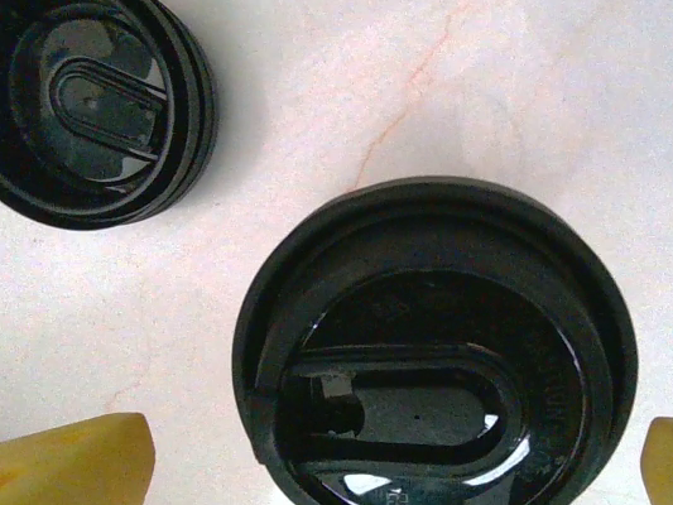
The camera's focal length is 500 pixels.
Would pushing the takeout coffee near (432, 364) to the left, as seen from the camera, move it toward the loose black lid near (97, 92)? Yes
Would tapping the loose black lid near (97, 92) from the left move it closer to the middle of the image? Yes
